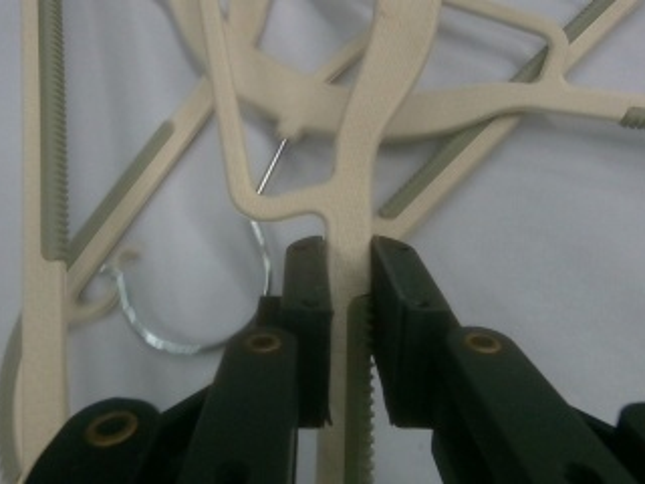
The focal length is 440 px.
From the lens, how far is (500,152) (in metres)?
0.16

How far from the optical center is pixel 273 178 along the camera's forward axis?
15.2cm

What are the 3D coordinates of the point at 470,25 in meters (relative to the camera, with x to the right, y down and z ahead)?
(0.057, -0.084, 0.171)

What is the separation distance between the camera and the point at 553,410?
5.4 centimetres

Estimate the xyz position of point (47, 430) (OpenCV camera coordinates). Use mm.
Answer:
(-61, 42, 94)

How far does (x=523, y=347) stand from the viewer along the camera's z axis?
14.3 centimetres

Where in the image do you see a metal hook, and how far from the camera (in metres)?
(162,341), 0.137 metres

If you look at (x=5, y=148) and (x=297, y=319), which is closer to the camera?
(x=297, y=319)

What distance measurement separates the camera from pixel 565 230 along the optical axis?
15.3 cm

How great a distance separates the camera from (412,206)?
149 millimetres

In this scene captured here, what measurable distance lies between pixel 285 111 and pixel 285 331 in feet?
0.33

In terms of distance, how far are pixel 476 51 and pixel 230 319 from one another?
0.13m

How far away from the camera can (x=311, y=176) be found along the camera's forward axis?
0.15m

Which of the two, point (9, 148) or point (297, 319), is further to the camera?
point (9, 148)

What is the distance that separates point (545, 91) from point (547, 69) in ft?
0.03

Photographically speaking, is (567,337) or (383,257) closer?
(383,257)

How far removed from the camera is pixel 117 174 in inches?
5.90

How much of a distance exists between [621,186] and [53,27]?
21.5 cm
